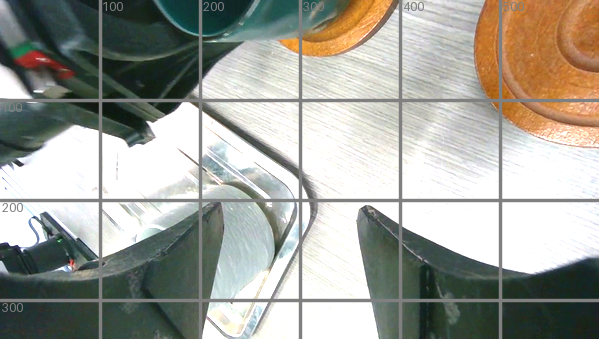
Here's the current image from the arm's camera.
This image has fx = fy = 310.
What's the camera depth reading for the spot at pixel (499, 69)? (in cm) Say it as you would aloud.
Sixteen centimetres.

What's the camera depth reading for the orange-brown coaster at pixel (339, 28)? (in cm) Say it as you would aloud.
Twenty centimetres.

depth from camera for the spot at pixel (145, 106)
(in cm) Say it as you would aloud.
Seventeen centimetres.

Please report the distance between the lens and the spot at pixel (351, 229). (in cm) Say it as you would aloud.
Twenty-five centimetres.

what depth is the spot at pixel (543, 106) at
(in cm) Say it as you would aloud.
Fifteen centimetres.

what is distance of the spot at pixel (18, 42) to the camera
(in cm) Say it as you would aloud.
Ten centimetres.

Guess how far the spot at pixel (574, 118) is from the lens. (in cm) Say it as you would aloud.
Fifteen centimetres.

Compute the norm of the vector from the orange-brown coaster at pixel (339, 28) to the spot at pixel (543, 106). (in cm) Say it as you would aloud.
Twelve centimetres.

